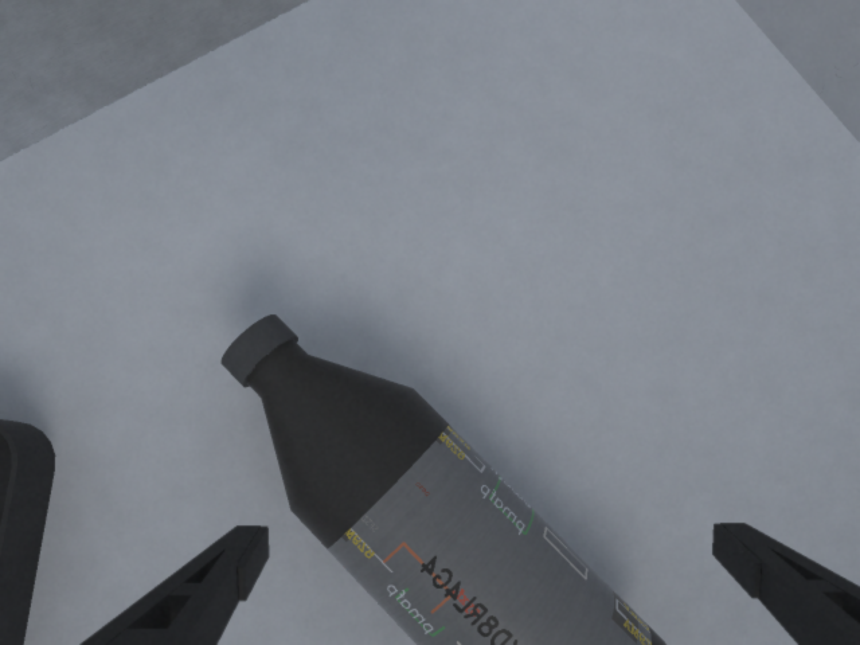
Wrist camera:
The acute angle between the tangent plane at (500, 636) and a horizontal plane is 14°.
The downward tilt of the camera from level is 76°.
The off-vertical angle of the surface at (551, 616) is 76°.
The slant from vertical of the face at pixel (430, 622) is 48°.
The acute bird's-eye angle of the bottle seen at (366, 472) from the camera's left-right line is 45°.
